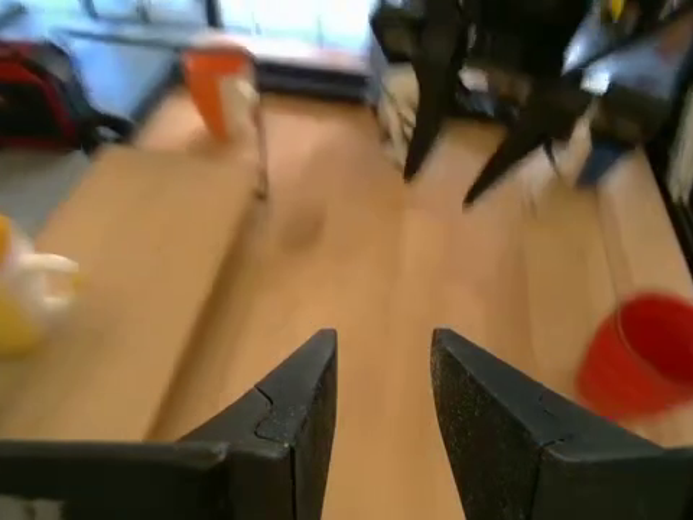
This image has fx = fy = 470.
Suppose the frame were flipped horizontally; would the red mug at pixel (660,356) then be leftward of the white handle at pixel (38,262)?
yes

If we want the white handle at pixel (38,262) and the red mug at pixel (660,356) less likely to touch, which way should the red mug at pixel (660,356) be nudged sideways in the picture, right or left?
right

